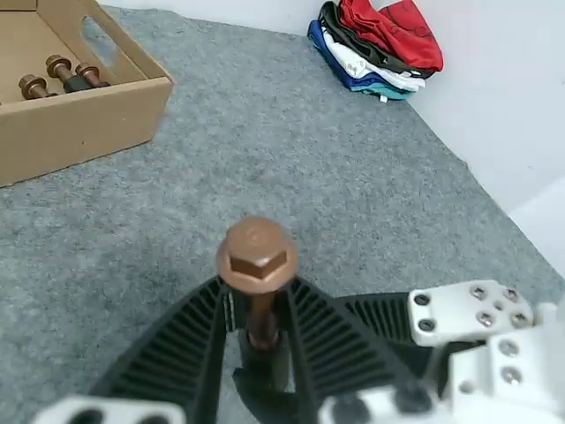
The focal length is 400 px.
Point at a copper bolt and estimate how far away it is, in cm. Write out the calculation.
Pixel: (258, 255)
Opposite edges: (239, 291), (297, 264)
Apparent span = √((297 − 239)² + (291 − 264)²) = 64 px
Real span ≈ 1.7 cm
Depth = focal length × real span ÷ apparent span = 400 × 1.7 ÷ 64 = 10.6 cm
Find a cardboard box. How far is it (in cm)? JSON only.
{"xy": [49, 134], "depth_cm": 26.4}
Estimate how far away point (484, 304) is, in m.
0.129
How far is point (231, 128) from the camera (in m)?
0.422
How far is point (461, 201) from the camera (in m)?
0.577
